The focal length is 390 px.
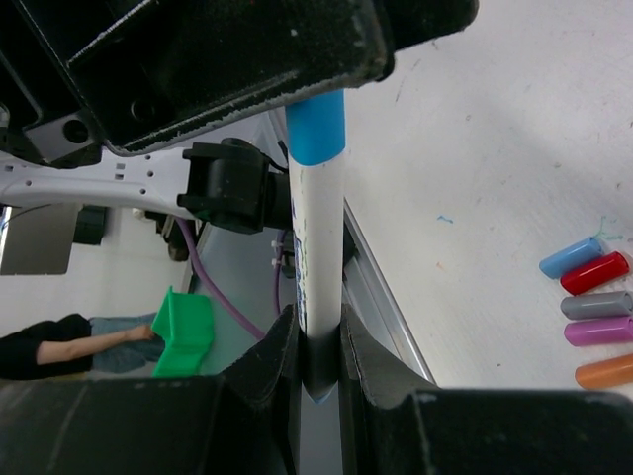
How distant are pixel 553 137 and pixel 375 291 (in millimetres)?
191

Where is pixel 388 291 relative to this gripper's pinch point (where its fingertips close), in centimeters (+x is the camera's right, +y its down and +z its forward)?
(5.9, 2.5, 20.0)

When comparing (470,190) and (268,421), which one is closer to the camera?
(268,421)

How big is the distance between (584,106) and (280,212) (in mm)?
281

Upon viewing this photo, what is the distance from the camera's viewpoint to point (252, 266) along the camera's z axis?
2.071 feet

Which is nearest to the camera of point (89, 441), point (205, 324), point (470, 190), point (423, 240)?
point (89, 441)

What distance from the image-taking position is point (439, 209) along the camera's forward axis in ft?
1.019

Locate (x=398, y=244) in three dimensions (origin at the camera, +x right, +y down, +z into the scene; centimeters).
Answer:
(6.6, 0.1, 34.7)

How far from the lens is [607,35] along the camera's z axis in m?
0.220

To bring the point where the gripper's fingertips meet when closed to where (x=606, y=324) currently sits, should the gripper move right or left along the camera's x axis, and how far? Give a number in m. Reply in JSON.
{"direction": "right", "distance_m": 0.144}

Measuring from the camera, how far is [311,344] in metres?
0.112

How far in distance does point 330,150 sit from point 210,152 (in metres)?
0.316

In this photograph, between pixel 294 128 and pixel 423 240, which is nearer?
pixel 294 128

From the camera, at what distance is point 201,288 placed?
2.759 feet

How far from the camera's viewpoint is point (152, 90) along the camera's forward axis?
0.283 ft

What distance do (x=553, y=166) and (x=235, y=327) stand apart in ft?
1.755

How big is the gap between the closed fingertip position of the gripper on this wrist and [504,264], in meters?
0.161

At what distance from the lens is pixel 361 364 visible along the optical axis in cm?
8.3

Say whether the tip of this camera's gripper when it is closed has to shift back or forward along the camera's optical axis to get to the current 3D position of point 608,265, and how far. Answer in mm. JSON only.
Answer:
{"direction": "forward", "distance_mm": 49}

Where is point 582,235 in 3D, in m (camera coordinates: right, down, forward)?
(0.145, -0.005, 0.217)

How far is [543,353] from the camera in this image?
0.744ft

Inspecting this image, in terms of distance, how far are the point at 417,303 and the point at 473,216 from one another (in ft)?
0.274

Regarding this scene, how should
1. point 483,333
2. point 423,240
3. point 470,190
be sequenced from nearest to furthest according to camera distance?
point 483,333 < point 470,190 < point 423,240

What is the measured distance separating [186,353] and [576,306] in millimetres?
663

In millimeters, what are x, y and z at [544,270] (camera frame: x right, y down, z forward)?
(128, 16, 225)

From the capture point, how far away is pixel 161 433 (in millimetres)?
31

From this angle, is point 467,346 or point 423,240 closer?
point 467,346
